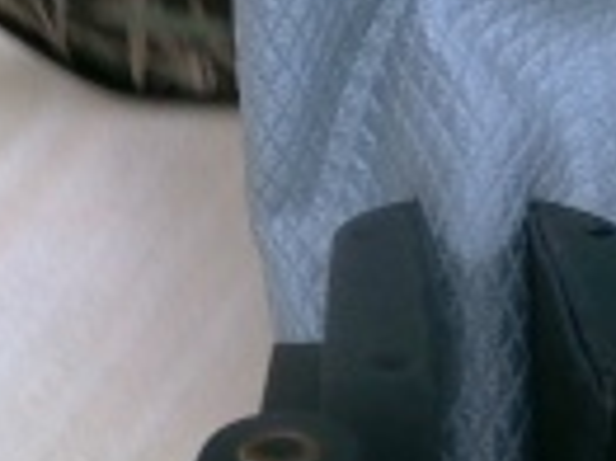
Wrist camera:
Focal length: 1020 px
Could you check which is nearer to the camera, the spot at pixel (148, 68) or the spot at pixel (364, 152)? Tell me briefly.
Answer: That's the spot at pixel (364, 152).
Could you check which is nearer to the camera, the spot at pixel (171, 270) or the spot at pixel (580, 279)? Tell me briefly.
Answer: That's the spot at pixel (580, 279).
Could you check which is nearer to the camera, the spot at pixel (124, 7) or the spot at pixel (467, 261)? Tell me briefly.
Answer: That's the spot at pixel (467, 261).
